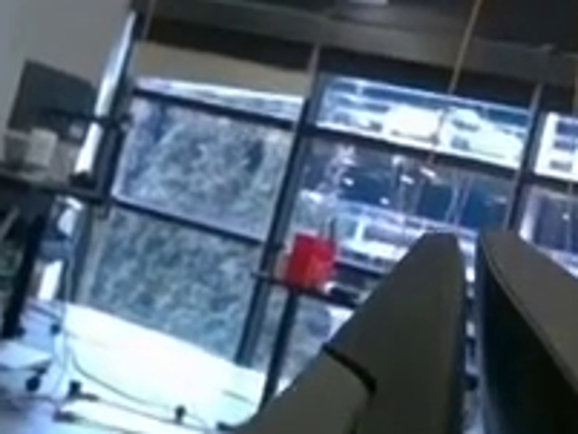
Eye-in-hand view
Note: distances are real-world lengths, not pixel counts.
distance from the point at (x=271, y=360) to the point at (x=306, y=50) = 1.82 metres
the point at (x=550, y=329) distance from lens = 0.08 metres
the point at (x=162, y=377) depth (from camera) = 5.44 metres
